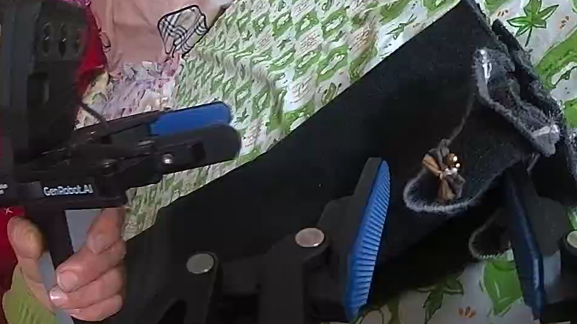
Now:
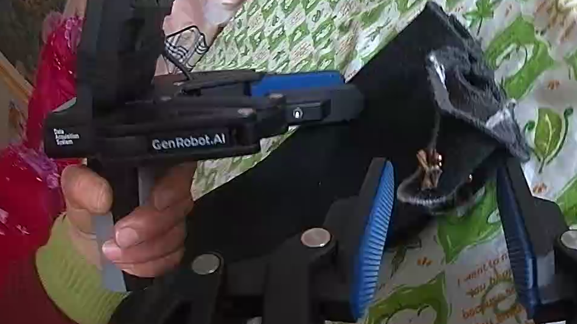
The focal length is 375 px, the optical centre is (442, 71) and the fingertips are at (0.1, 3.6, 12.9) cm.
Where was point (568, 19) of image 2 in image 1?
out of view
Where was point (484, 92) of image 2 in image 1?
[533, 107]
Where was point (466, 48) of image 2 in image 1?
[508, 53]
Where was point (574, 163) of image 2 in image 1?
out of view
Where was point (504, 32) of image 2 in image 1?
[561, 46]
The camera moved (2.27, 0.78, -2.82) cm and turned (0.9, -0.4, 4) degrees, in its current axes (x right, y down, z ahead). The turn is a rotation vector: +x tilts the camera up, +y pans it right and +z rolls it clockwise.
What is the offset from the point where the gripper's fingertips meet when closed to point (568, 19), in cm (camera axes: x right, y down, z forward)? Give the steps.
Match in image 1: out of view, so can't triangulate
Depth by eye ~ 16.3 cm
Right of the camera ~ 5.7 cm
Down from the camera ~ -2.4 cm
Offset = (right, down, depth) - fingertips = (5.7, -2.4, 16.3) - (0.1, 3.6, 12.9) = (5.6, -6.0, 3.4) cm
Would closing now pinch that exact spot? no
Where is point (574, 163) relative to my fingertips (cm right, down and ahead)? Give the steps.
Match in image 1: out of view, so can't triangulate
Depth by eye ~ 12.4 cm
Right of the camera ~ 4.7 cm
Down from the camera ~ 3.2 cm
Offset = (right, down, depth) - fingertips = (4.7, 3.2, 12.4) - (0.1, 3.6, 12.9) = (4.6, -0.4, -0.5) cm
Would closing now pinch that exact spot? maybe
